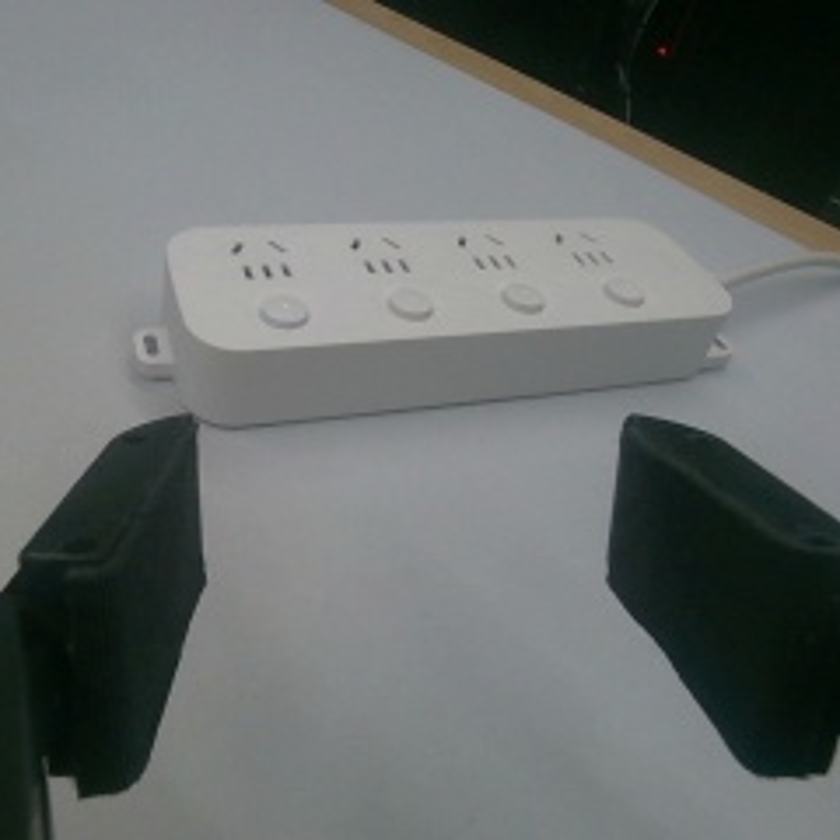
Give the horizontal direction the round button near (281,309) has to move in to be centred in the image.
right
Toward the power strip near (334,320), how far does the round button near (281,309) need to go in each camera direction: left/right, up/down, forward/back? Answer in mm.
right by 16 millimeters, down by 3 millimeters and forward by 2 millimeters
